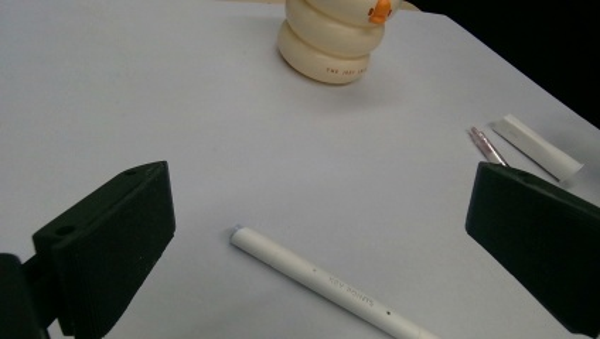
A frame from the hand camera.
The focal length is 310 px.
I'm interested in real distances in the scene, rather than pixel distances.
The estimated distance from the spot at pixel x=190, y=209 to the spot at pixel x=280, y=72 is 18.0 centimetres.
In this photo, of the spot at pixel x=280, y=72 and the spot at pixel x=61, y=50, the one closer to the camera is the spot at pixel x=61, y=50.
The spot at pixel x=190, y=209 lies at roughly 18.7 centimetres from the camera.
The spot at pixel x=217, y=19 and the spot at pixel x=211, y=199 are 23.8 centimetres apart.
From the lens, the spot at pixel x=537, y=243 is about 7.4 centimetres away.
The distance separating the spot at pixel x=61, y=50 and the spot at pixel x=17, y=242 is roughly 16.4 centimetres.
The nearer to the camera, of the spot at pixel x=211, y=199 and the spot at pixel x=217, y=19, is the spot at pixel x=211, y=199.
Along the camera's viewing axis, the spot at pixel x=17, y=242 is 14.8 centimetres out.
